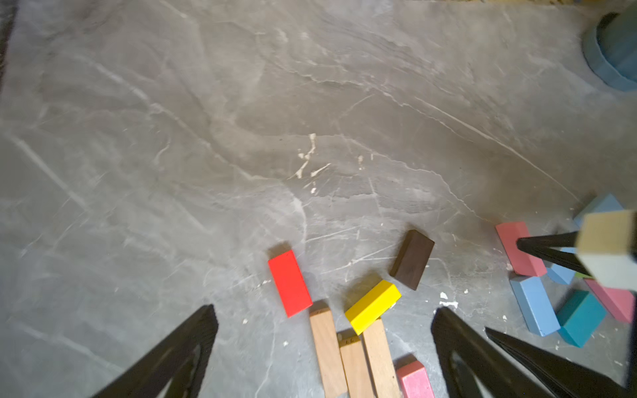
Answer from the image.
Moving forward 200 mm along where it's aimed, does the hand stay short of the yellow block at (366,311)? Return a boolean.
False
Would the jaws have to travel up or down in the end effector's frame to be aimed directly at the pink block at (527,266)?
down
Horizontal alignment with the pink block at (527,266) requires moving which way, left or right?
right
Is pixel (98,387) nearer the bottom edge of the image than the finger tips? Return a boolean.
True
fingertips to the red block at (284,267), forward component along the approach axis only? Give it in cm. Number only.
12.2
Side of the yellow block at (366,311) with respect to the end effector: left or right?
right
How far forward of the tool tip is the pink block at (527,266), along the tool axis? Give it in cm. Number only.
13.9
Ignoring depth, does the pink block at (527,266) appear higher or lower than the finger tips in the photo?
Higher
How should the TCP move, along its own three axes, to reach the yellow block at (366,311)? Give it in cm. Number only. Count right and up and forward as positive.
[4.8, -12.3, 9.4]
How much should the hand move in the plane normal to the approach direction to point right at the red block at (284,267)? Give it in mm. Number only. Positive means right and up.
[-40, -92]
